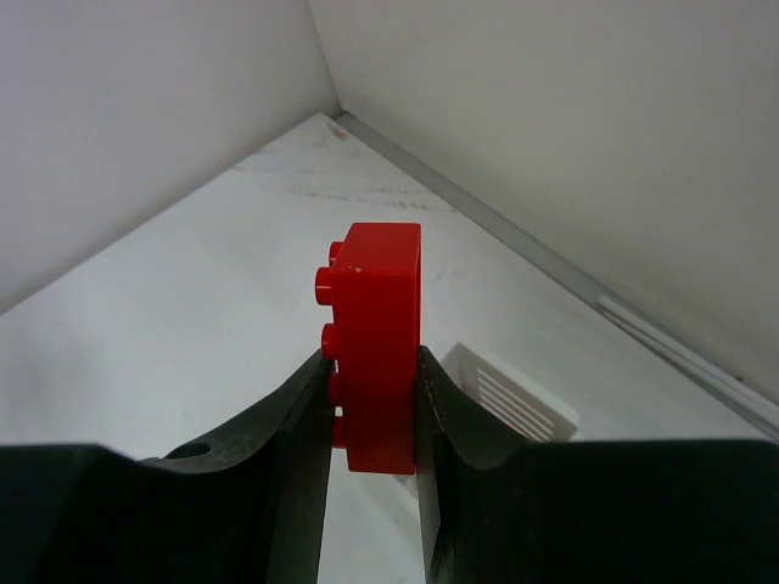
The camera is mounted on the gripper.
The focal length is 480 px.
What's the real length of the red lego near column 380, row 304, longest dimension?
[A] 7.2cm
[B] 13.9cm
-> [A]
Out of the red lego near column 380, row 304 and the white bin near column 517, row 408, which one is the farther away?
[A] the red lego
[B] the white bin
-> [B]
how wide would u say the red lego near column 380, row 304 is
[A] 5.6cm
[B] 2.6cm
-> [B]
